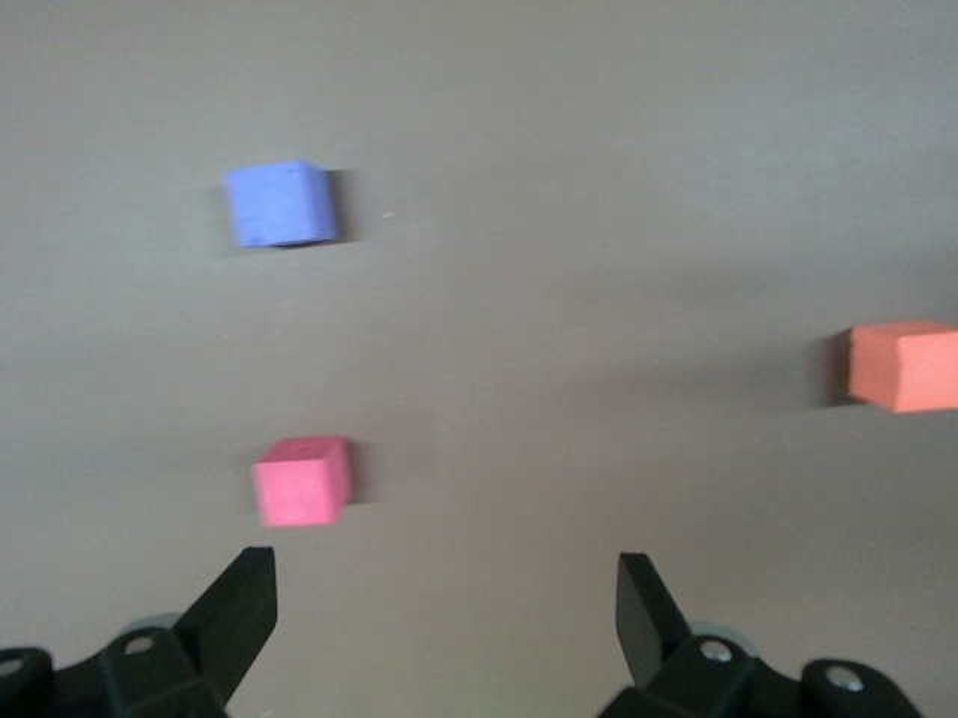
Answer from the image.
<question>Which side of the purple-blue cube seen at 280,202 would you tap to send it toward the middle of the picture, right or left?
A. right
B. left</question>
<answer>B. left</answer>
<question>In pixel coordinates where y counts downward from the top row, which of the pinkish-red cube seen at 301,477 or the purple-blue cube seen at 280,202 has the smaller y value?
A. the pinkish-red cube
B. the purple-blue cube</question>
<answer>B. the purple-blue cube</answer>
